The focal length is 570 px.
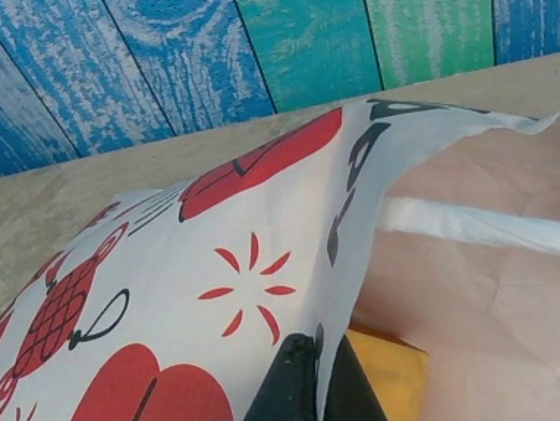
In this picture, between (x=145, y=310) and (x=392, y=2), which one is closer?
(x=145, y=310)

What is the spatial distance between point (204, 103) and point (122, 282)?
14.07 inches

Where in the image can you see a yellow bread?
(386, 377)

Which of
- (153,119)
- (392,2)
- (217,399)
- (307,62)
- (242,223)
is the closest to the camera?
(217,399)

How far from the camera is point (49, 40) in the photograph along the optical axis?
45.1 cm

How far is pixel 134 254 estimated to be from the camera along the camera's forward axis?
0.525 feet

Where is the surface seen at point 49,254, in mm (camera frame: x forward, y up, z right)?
(451, -33, -177)

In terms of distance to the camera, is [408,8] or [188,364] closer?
[188,364]

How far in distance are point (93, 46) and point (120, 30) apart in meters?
0.029

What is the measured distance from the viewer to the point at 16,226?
483mm

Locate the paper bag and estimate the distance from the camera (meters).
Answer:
(178, 297), 0.137 meters

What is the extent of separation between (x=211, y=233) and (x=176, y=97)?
0.370 m

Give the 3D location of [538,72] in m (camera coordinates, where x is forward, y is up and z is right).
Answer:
(0.420, 0.105, 0.198)

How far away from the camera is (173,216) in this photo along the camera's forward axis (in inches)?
6.26

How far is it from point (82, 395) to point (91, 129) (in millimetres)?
413

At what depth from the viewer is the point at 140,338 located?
5.45 inches

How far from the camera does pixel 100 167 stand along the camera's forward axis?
0.502m

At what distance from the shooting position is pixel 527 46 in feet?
1.454

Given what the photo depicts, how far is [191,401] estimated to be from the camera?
0.120 m
